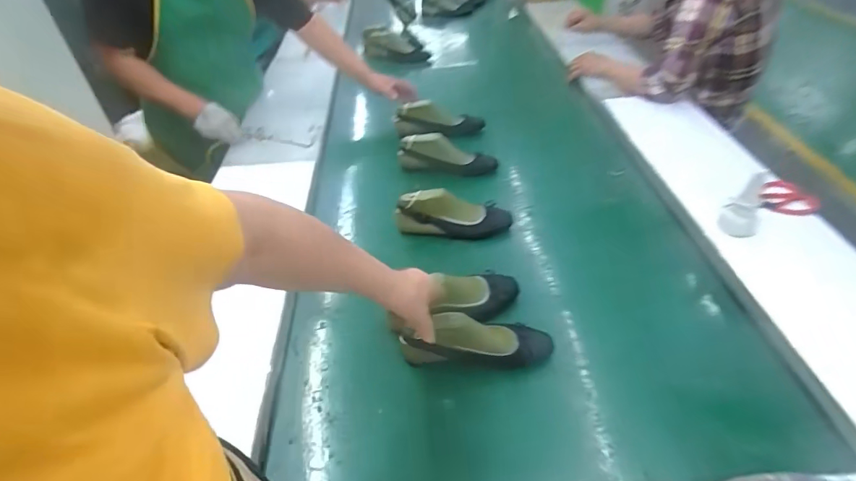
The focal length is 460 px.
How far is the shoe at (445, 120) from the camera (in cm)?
132.9
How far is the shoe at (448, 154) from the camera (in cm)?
120.7
